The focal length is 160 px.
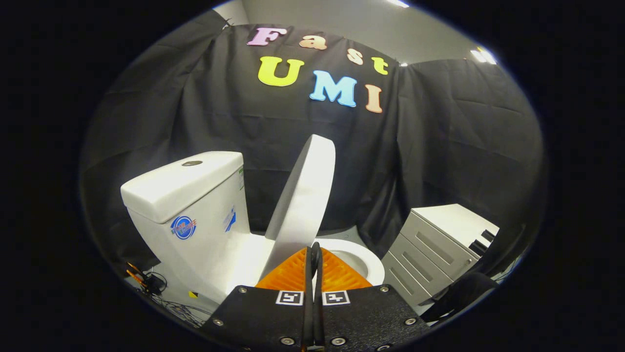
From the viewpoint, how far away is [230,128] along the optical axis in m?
0.830

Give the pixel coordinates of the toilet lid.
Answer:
(305, 193)

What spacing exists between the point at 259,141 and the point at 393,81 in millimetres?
1379

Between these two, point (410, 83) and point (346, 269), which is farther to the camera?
point (410, 83)

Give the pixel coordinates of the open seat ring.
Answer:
(359, 257)

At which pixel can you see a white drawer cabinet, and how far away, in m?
[439,239], 0.368 m

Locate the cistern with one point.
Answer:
(188, 195)

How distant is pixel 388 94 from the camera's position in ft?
3.706

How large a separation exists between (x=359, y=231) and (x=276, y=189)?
732 millimetres

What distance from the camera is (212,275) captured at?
20.6cm

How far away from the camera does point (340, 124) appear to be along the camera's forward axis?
103.6 centimetres

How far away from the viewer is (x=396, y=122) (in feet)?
3.729

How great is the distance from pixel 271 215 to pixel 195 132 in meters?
0.825

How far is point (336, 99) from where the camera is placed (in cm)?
98.9

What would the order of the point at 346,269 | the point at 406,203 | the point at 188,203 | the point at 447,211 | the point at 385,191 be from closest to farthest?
the point at 346,269 → the point at 188,203 → the point at 447,211 → the point at 406,203 → the point at 385,191

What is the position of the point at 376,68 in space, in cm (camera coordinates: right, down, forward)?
(56.6, -123.8, 105.9)

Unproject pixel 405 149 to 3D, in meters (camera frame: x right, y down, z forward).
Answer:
(0.664, -0.286, 1.057)

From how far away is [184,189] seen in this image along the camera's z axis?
0.162 m

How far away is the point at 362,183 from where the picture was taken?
1211mm

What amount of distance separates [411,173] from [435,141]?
0.343 metres

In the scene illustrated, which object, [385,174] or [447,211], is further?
[385,174]
